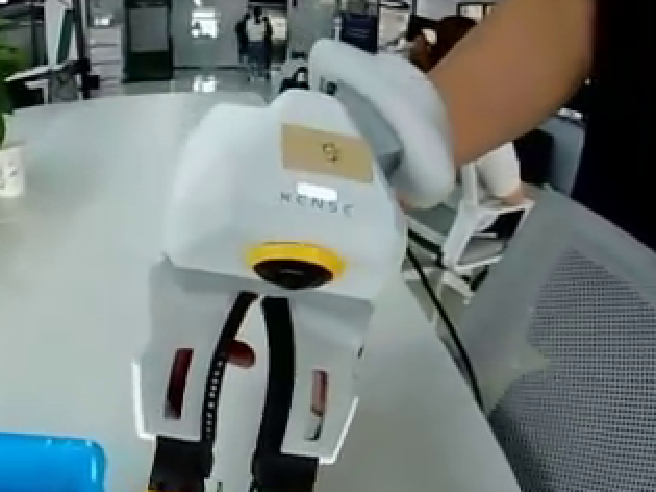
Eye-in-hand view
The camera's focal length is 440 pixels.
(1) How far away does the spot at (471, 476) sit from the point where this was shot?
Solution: 25 centimeters
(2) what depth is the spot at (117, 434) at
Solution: 23 centimeters
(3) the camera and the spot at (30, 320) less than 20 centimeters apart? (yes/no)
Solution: No
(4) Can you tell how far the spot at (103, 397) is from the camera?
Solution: 26 centimeters
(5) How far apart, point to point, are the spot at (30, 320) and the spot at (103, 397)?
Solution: 13 centimeters
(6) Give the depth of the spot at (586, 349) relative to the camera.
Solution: 28 centimeters
